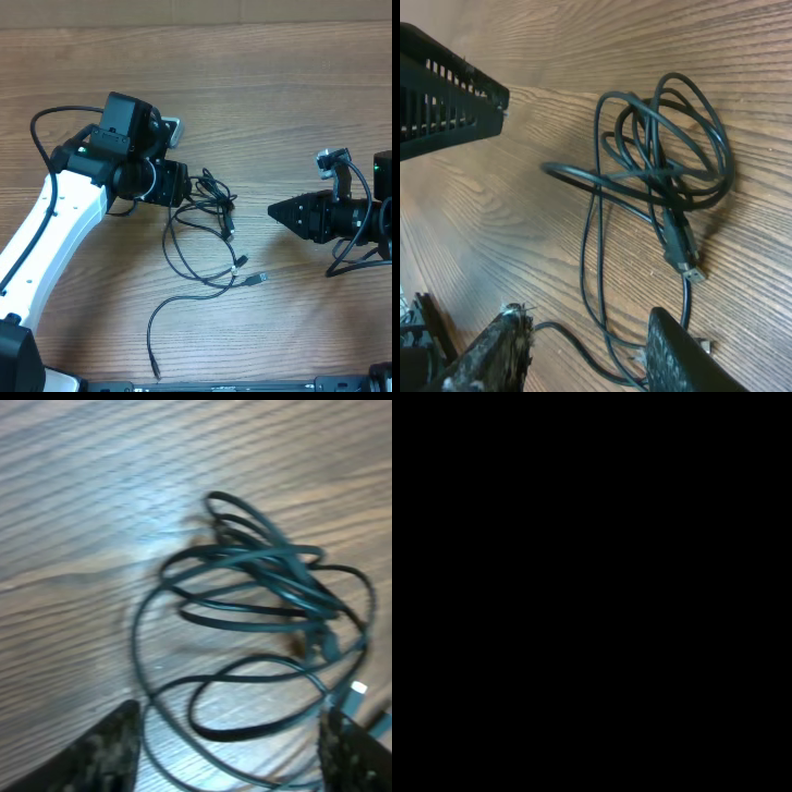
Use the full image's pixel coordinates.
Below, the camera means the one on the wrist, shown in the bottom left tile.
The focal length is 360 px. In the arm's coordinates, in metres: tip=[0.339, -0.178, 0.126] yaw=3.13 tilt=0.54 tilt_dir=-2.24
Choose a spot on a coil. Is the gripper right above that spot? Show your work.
Coil: at (257, 607)
Where the gripper would land: (159, 642)
Gap right in the picture ≈ 0.065 m
Gap up in the picture ≈ 0.021 m
Picture right, in the arm's axes = (cos(yaw), sin(yaw)) = (cos(3.13), sin(3.13)) = (-1.000, 0.012)
Picture up, in the arm's axes = (-sin(yaw), cos(yaw)) = (-0.012, -1.000)
Move = gap right × picture right + gap up × picture up = 0.065 × (-1.000, 0.012) + 0.021 × (-0.012, -1.000) = (-0.065, -0.020) m
New position = tip + move = (0.339, -0.178) + (-0.065, -0.020) = (0.274, -0.198) m
Distance to move = √((-0.065)² + (-0.020)²) = 0.068 m
Lined up (within 0.02 m)? 0.068 ≥ 0.02, so no
